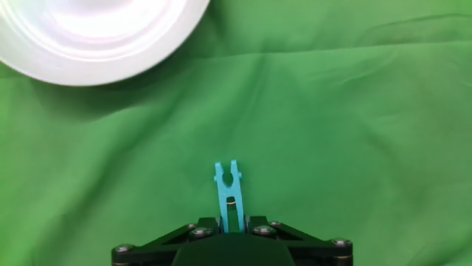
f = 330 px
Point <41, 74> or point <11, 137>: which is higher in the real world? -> Point <41, 74>.
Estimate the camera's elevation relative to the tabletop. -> 26.5 centimeters.
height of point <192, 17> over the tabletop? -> 2.4 centimeters.
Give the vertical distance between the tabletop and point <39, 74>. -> 2.4 centimeters.
